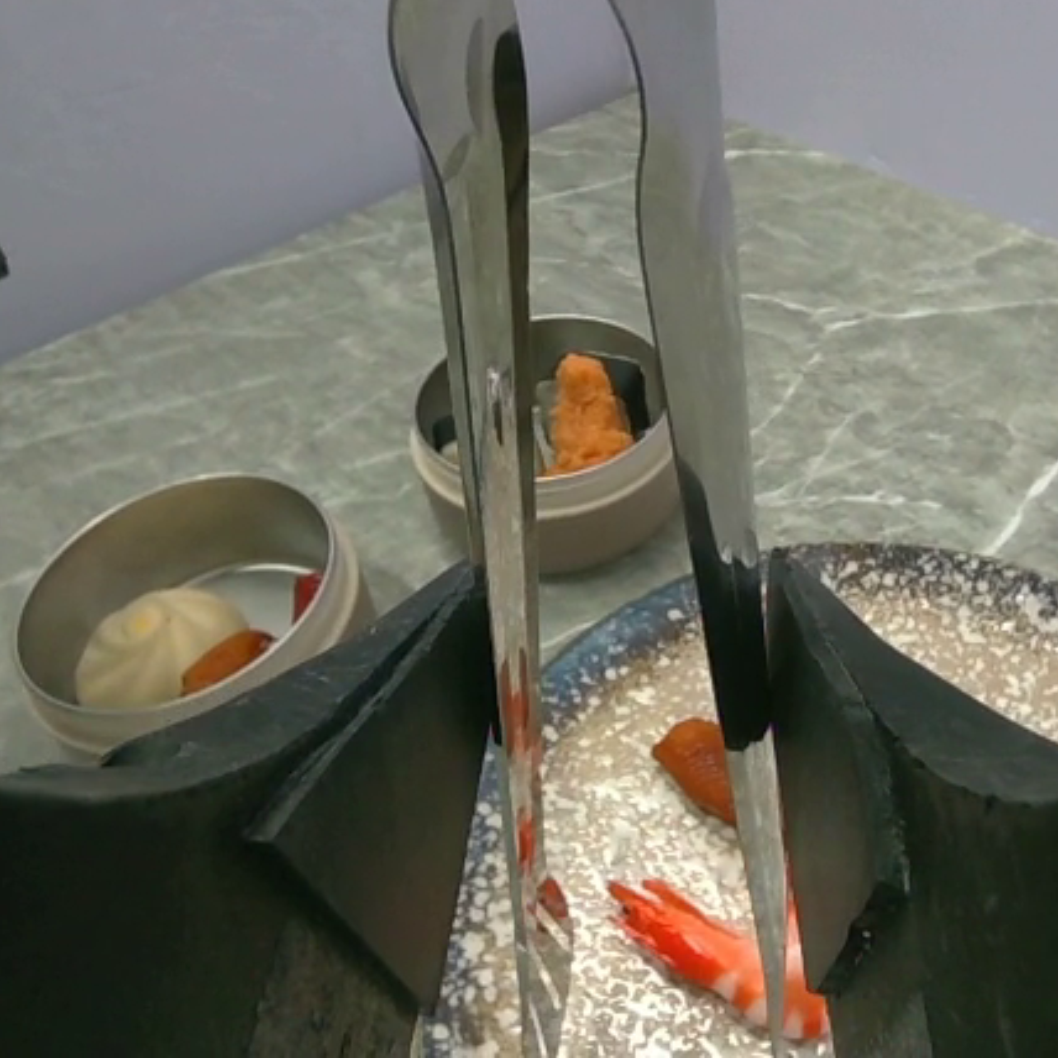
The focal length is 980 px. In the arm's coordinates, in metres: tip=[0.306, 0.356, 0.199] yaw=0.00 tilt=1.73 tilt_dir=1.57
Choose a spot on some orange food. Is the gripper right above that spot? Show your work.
Orange food: pixel (241, 648)
Going straight down, the gripper lands at: (690, 1016)
Gap right in the picture ≈ -0.151 m
Gap up in the picture ≈ 0.104 m
Picture right, in the arm's axes = (cos(yaw), sin(yaw)) = (cos(0.00), sin(0.00)) = (1.000, 0.000)
Picture up, in the arm's axes = (-sin(yaw), cos(yaw)) = (0.000, 1.000)
Move = gap right · picture right + gap up · picture up = -0.151 · (1.000, 0.000) + 0.104 · (0.000, 1.000) = (-0.151, 0.104) m
New position = tip + move = (0.306, 0.356) + (-0.151, 0.104) = (0.155, 0.460) m
Length of the move = √((-0.151)² + 0.104²) = 0.183 m
Lined up (within 0.02 m)? 0.183 ≥ 0.02, so no
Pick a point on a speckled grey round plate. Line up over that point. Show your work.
Speckled grey round plate: pixel (1054, 656)
Going straight down, the gripper lands at: (690, 1016)
Gap right in the picture ≈ 0.131 m
Gap up in the picture ≈ 0.115 m
Picture right, in the arm's axes = (cos(yaw), sin(yaw)) = (cos(0.00), sin(0.00)) = (1.000, 0.000)
Picture up, in the arm's axes = (-sin(yaw), cos(yaw)) = (0.000, 1.000)
Move = gap right · picture right + gap up · picture up = 0.131 · (1.000, 0.000) + 0.115 · (0.000, 1.000) = (0.131, 0.115) m
New position = tip + move = (0.306, 0.356) + (0.131, 0.115) = (0.437, 0.471) m
Length of the move = √(0.131² + 0.115²) = 0.174 m
Lined up before the move (within 0.02 m)? 0.174 ≥ 0.02, so no
